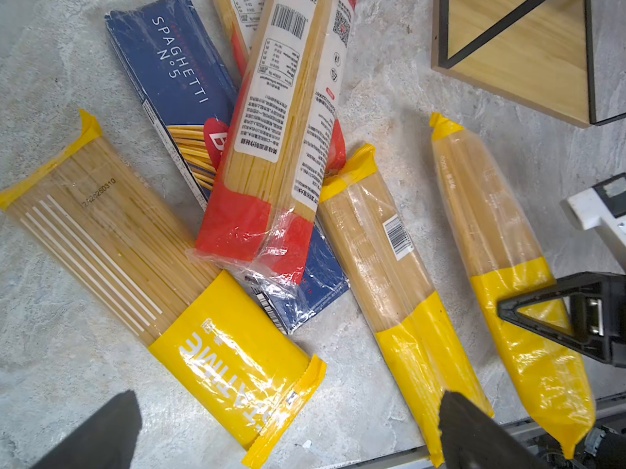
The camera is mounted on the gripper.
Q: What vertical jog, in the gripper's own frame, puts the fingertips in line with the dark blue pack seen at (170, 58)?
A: Up 7.6 cm
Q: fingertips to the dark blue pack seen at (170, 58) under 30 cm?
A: Yes
